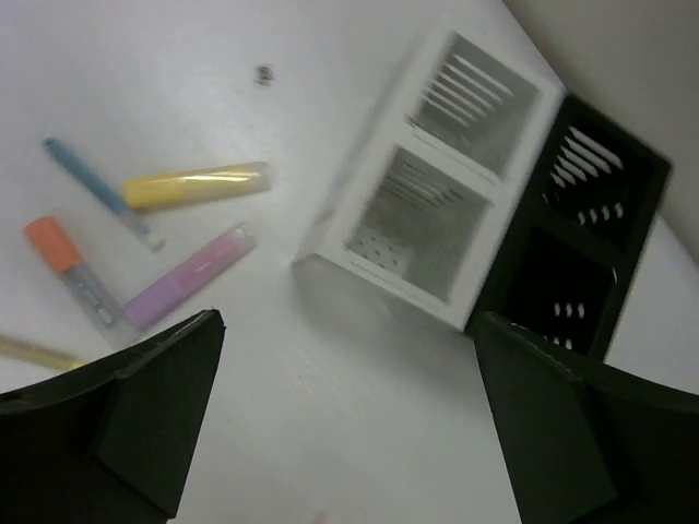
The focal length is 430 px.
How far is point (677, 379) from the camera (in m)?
0.464
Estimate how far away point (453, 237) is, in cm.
31.7
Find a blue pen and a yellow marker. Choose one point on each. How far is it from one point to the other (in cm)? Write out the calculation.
Blue pen: pixel (67, 158), depth ≈ 33.7 cm
Yellow marker: pixel (229, 180), depth ≈ 36.2 cm
Offset across the image ≈ 12.3 cm
Depth offset = 36.2 − 33.7 = 2.5 cm
Distance = √(offset across the image² + depth offset²) = √(12.3² + 2.5²) = 12.6 cm
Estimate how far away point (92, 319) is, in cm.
34.0
